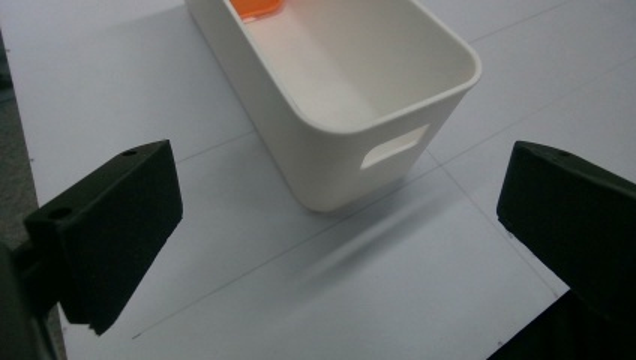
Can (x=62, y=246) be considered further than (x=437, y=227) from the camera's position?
No

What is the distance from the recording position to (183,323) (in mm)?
175

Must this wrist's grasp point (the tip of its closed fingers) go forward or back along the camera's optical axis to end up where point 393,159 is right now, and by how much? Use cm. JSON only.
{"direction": "forward", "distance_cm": 7.6}

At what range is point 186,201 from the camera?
0.21m

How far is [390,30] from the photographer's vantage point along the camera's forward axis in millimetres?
201

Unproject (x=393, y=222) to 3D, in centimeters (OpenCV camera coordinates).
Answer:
(4.9, 2.8, 21.3)

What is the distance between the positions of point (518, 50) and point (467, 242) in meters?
0.21

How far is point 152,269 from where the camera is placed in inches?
7.44

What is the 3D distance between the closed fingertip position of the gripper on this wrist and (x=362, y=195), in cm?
10.9

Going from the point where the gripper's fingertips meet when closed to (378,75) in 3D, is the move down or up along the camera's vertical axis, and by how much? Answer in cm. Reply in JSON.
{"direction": "up", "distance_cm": 7.0}

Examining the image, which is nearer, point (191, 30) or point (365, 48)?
point (365, 48)

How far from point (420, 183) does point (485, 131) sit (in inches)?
3.09

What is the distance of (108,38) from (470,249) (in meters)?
0.34

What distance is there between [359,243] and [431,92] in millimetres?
101

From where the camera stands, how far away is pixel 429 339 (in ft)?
0.59

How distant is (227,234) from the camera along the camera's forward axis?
20.2 cm

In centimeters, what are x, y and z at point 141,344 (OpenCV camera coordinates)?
(-9.2, 8.6, 16.9)

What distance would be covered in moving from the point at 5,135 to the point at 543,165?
134.3 centimetres

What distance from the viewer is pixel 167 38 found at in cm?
28.7

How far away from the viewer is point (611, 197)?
0.200 ft

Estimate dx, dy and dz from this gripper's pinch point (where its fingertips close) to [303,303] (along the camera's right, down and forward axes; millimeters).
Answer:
(-13, 75, 77)

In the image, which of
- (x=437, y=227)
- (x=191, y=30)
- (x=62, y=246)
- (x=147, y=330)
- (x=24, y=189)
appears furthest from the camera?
(x=24, y=189)

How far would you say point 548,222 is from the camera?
0.243 feet

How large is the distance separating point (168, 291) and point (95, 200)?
5.60 inches

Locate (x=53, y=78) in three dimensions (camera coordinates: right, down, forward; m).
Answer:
(-0.209, -0.080, 0.255)

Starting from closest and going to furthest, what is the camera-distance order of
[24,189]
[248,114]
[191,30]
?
[248,114], [191,30], [24,189]
